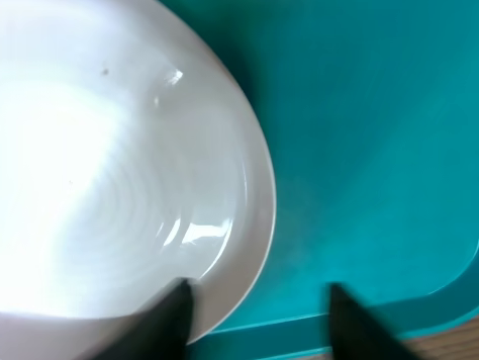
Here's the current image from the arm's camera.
Query: alignment move for the round white plate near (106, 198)? Spell it out.
Result: left: seven centimetres, up: zero centimetres
Query: Break down the path from the hand to the teal rectangular serving tray near (403, 86) into its three gripper-frame parts. Spell it out.
Result: right: six centimetres, up: five centimetres, forward: seven centimetres
Query: How far must you still advance to be level with the round white plate? Spell it out.
Result: six centimetres
